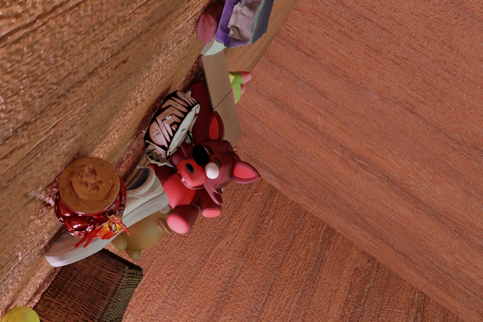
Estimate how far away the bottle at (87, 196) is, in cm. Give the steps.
Edges: (84, 157), (84, 248)
Physical size parallel to the image plane ≈ 11.2 cm
Size in the image = 248 - 157 = 91 px
Focal length ≈ 460 px
Distance from the camera = focal length × physical size / size in the image = 460 × 11.2 / 91 = 56.6 cm
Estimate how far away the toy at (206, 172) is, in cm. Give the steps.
Edges: (171, 230), (249, 164)
Physical size parallel to the image plane ≈ 19.4 cm
Size in the image = √((249 - 171)² + (230 - 164)²) = 102 px
Distance from the camera = focal length × physical size / size in the image = 460 × 19.4 / 102 = 87.5 cm
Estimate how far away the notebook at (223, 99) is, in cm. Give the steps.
Edges: (211, 54), (234, 146)
Physical size parallel to the image plane ≈ 19.3 cm
Size in the image = √((234 - 211)² + (146 - 54)²) = 95 px
Distance from the camera = focal length × physical size / size in the image = 460 × 19.3 / 95 = 93.5 cm
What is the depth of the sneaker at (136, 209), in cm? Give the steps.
Edges: (45, 258), (160, 182)
Physical size parallel to the image plane ≈ 23.5 cm
Size in the image = √((160 - 45)² + (258 - 182)²) = 138 px
Distance from the camera = focal length × physical size / size in the image = 460 × 23.5 / 138 = 78.3 cm
